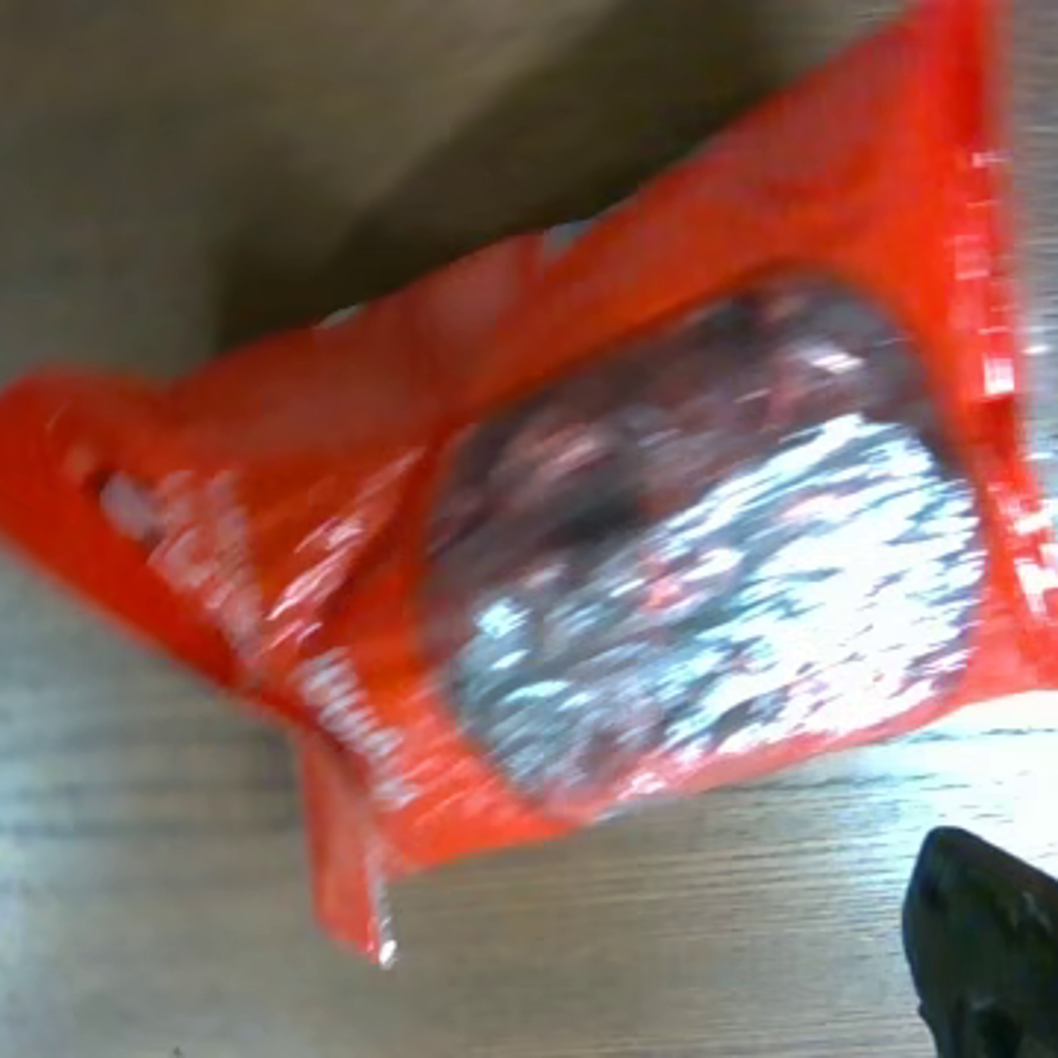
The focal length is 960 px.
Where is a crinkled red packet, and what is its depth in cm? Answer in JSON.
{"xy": [583, 527], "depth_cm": 12.7}
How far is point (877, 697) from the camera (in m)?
0.138
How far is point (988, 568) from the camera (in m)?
0.129
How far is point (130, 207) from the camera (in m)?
0.154
